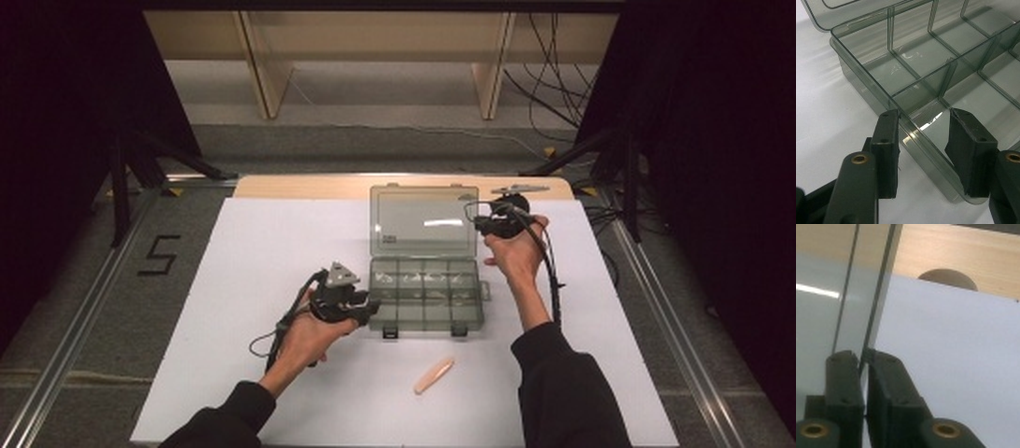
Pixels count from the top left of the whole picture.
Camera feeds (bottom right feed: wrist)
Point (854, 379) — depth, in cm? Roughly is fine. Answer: 9 centimeters
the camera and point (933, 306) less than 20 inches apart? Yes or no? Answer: Yes
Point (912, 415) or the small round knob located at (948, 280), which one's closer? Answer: Point (912, 415)
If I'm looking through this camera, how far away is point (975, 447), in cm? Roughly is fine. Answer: 7 centimeters
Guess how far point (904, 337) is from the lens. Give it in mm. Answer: 214 millimeters
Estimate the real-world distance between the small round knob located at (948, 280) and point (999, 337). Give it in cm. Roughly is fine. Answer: 6 centimeters
